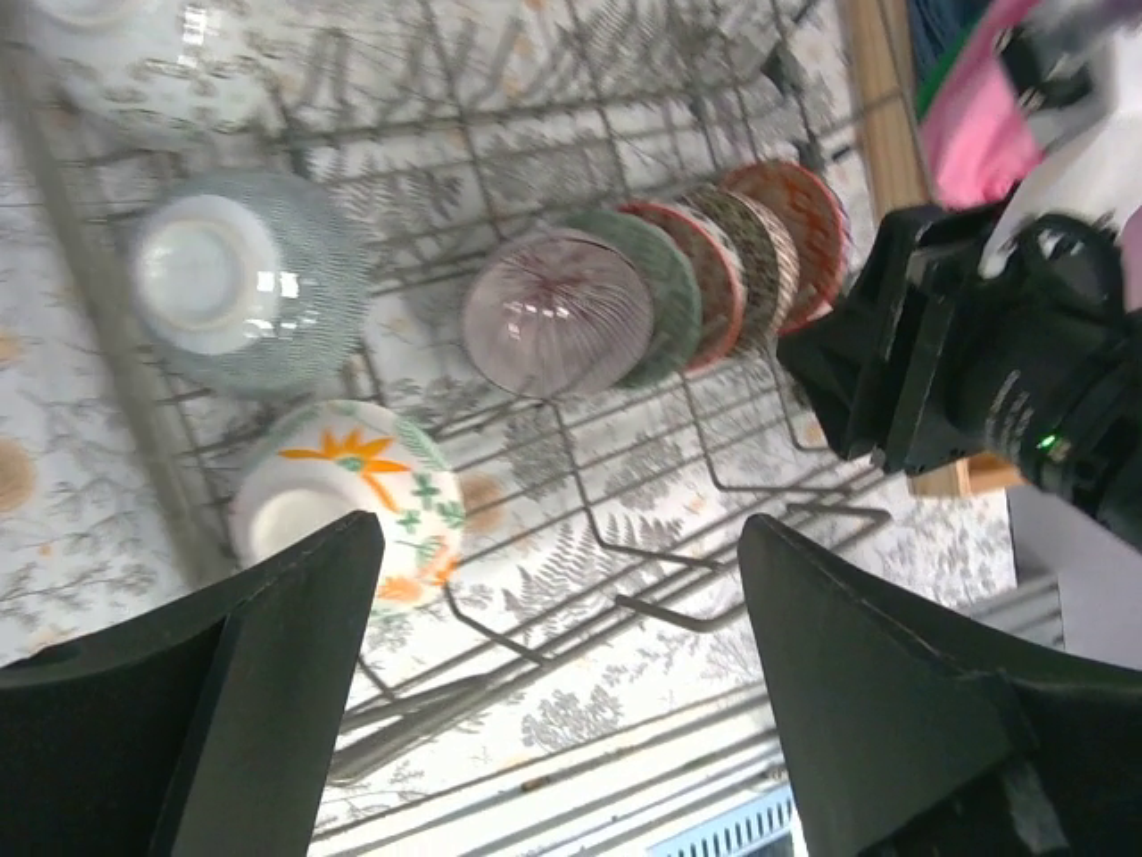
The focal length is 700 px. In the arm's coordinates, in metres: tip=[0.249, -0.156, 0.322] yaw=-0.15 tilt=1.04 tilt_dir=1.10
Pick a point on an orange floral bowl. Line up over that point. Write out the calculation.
Orange floral bowl: pixel (331, 459)
Going straight down, the gripper lands at: (325, 508)
Error right in the image ≈ -0.016 m
Error up in the image ≈ 0.024 m
Image right, in the arm's axes = (cos(yaw), sin(yaw)) = (cos(-0.15), sin(-0.15)) = (0.989, -0.149)
Image up, in the arm's axes = (-sin(yaw), cos(yaw)) = (0.149, 0.989)
Move = error right · image right + error up · image up = -0.016 · (0.989, -0.149) + 0.024 · (0.149, 0.989) = (-0.012, 0.026) m
Goal = tip + move = (0.249, -0.156) + (-0.012, 0.026) = (0.237, -0.130) m
Length of the move = √((-0.012)² + 0.026²) = 0.029 m
Lined up to begin with (within 0.02 m)? 0.029 ≥ 0.02, so no
